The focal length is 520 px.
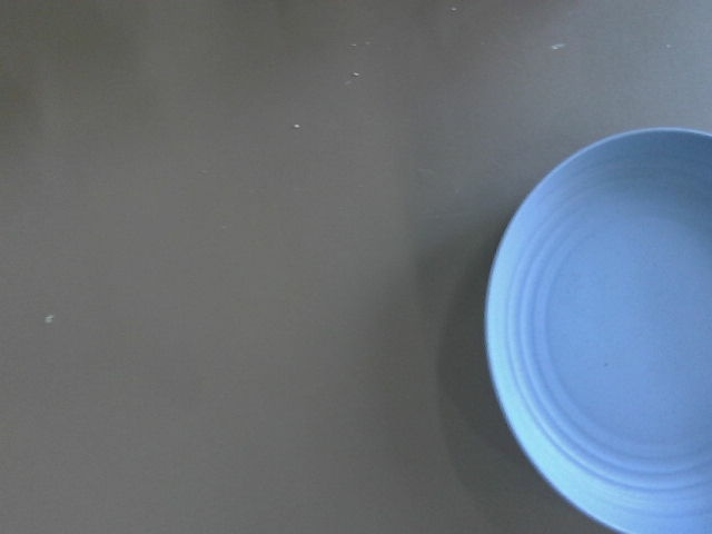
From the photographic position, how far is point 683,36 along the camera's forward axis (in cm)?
29.5

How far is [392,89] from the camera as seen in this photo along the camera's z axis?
10.69 inches

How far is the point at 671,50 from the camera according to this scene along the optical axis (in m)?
0.294
